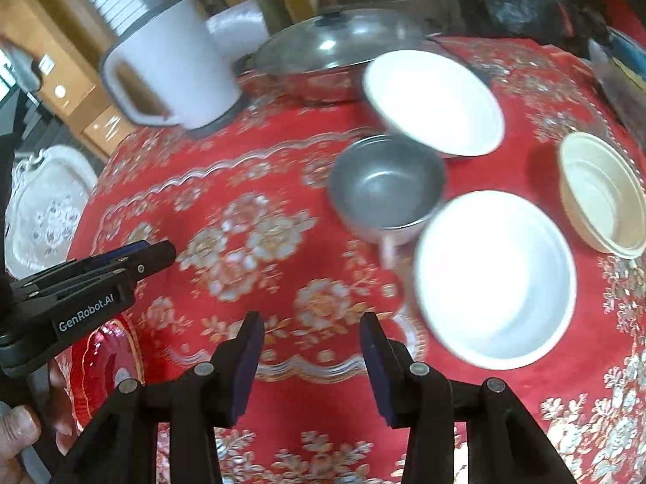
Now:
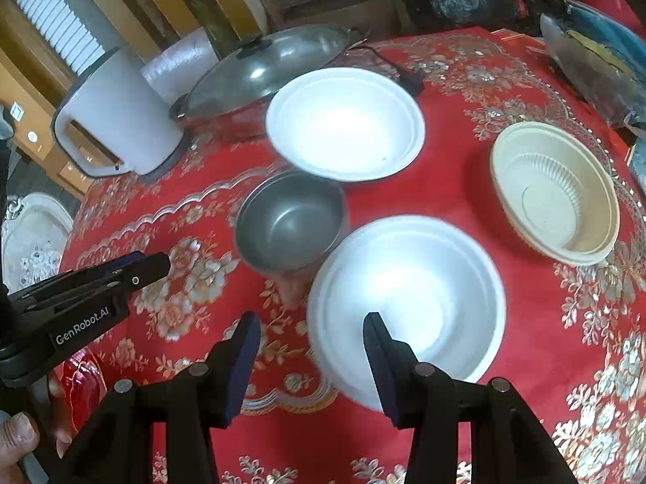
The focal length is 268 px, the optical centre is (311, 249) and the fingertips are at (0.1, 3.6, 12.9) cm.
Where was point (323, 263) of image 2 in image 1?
[426, 227]
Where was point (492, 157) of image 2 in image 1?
[560, 156]
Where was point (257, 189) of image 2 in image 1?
[351, 146]
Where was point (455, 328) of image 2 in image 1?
[529, 302]
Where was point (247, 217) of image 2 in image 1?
[342, 171]
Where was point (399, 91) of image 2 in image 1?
[480, 84]
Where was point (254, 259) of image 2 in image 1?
[349, 214]
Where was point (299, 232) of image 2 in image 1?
[398, 193]
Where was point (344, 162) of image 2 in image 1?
[436, 136]
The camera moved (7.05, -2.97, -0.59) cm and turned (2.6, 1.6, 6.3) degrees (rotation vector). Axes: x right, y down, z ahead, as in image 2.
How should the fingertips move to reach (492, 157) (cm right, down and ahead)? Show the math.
Same point in image 1: (560, 156)
Lens distortion: too large to triangulate
Estimated depth ≈ 17.5 cm
Right of the camera ≈ 15.0 cm
Down from the camera ≈ -7.7 cm
From the fingertips = (right, down, depth) - fingertips = (15.0, -7.7, 17.5) - (0.1, 3.6, 12.9) = (14.9, -11.3, 4.6) cm
Between the fingers? no
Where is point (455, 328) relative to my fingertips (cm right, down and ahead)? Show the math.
Same point in image 1: (529, 302)
Lens distortion: too large to triangulate
Estimated depth ≈ 17.2 cm
Right of the camera ≈ 10.7 cm
Down from the camera ≈ 5.8 cm
From the fingertips = (right, down, depth) - fingertips = (10.7, 5.8, 17.2) - (0.1, 3.6, 12.9) = (10.6, 2.2, 4.3) cm
Between the fingers? no
